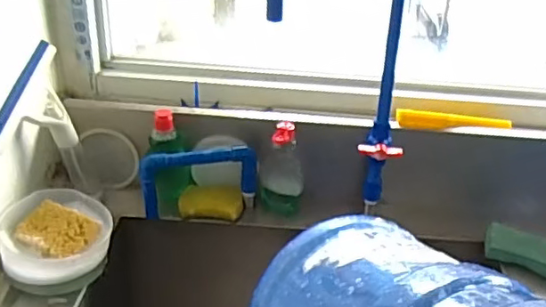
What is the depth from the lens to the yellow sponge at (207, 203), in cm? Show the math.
Edge pixels: (178, 200), (244, 204)
Physical size parallel to the image plane ≈ 10.8 cm
Size in the image = √((244 - 178)² + (204 - 200)²) = 66 px
Focal length ≈ 580 px
Depth = focal length · physical size / size in the image = 580 · 10.8 / 66 = 94.9 cm
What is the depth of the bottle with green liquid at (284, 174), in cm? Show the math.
Edge pixels: (281, 121), (281, 214)
Physical size parallel to the image plane ≈ 15.2 cm
Size in the image = 214 - 121 = 93 px
Depth = focal length · physical size / size in the image = 580 · 15.2 / 93 = 94.8 cm
